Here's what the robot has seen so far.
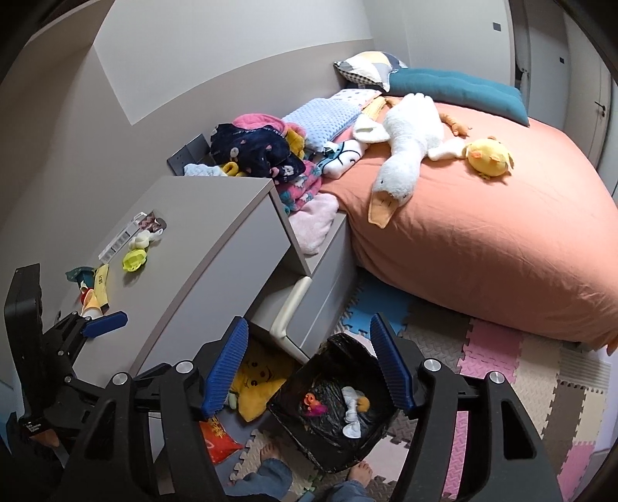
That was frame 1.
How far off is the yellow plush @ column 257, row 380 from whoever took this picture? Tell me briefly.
Roughly 818 mm from the viewpoint.
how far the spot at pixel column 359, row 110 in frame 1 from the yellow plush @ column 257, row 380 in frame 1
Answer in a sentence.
It's about 1281 mm.
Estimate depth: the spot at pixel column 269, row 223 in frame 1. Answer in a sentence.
I'd estimate 456 mm.
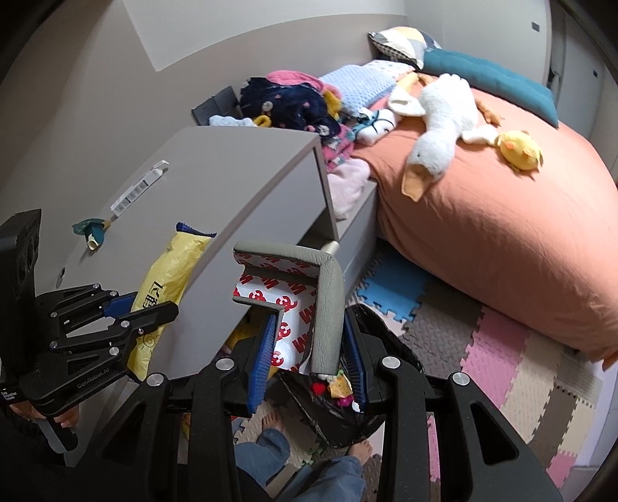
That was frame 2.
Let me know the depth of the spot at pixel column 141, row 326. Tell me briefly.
Somewhere near 130 mm.
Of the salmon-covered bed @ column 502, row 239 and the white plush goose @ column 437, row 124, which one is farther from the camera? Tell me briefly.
Farther: the white plush goose
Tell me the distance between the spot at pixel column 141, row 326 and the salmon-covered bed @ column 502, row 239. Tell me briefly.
Approximately 830 mm.
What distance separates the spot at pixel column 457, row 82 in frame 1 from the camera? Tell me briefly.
About 1060 mm from the camera.
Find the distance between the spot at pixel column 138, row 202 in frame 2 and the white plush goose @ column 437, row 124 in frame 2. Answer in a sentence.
That's roughly 914 mm.
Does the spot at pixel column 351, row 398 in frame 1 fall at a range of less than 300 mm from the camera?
no
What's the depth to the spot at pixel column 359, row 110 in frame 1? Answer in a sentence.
Its depth is about 967 mm.
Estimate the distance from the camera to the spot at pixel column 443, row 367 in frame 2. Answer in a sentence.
I'd say 738 mm.
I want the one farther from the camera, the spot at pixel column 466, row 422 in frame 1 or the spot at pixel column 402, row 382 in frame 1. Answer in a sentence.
The spot at pixel column 466, row 422 in frame 1 lies farther out.
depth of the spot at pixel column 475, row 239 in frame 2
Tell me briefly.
Close to 615 mm.
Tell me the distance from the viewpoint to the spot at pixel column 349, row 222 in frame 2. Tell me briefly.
About 663 mm from the camera.
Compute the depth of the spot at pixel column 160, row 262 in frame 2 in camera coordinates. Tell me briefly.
Estimated at 163 mm.
